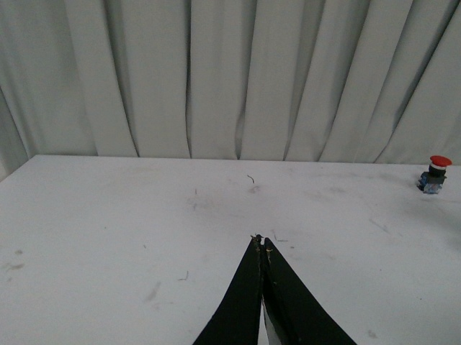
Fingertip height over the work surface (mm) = 260
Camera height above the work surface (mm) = 331
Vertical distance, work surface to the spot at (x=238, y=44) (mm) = 265
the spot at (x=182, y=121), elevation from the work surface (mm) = 105
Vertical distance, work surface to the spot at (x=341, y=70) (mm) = 222
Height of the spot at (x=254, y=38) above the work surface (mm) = 276
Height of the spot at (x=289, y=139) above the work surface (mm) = 64
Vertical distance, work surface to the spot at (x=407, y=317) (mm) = 0
